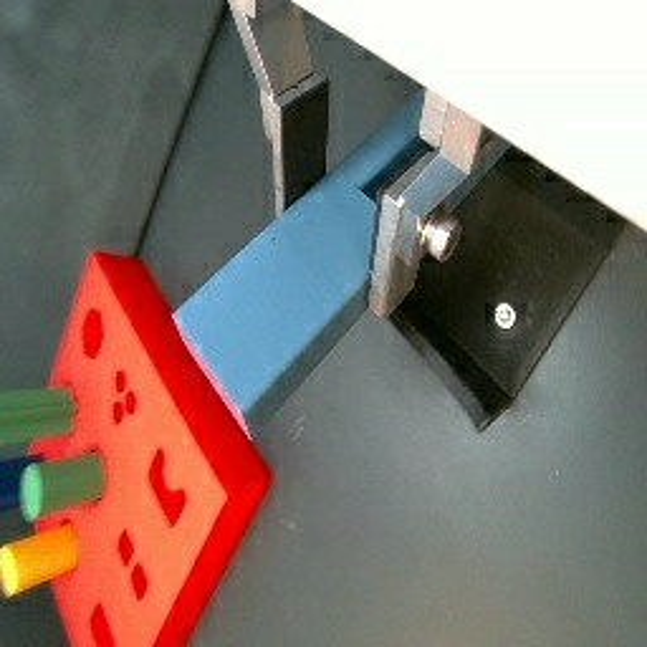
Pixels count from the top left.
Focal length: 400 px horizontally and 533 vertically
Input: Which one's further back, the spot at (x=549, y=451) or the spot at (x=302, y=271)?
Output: spot at (x=549, y=451)
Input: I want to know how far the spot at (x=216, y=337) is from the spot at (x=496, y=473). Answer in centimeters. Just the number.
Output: 16.9
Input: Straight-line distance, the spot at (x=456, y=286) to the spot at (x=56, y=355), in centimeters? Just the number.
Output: 41.8
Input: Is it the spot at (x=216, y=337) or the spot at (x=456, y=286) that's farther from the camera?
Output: spot at (x=456, y=286)
